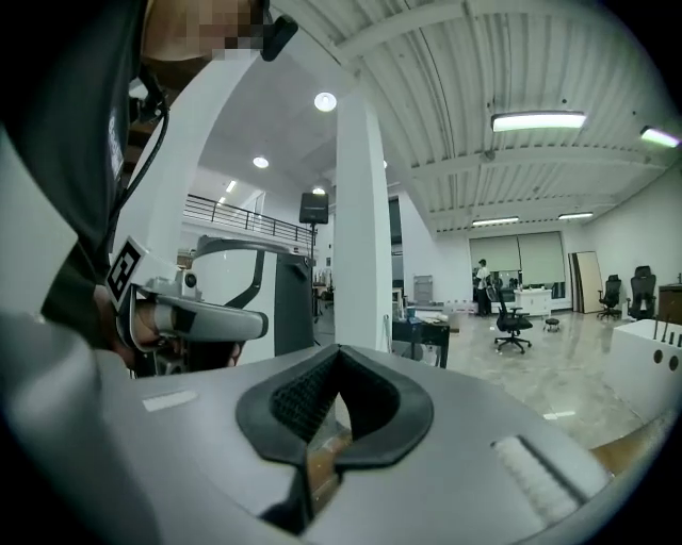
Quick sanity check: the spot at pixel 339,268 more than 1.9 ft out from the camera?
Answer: yes
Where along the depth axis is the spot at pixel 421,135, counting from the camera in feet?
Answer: 5.0 ft
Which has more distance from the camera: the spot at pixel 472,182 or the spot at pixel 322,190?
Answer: the spot at pixel 322,190
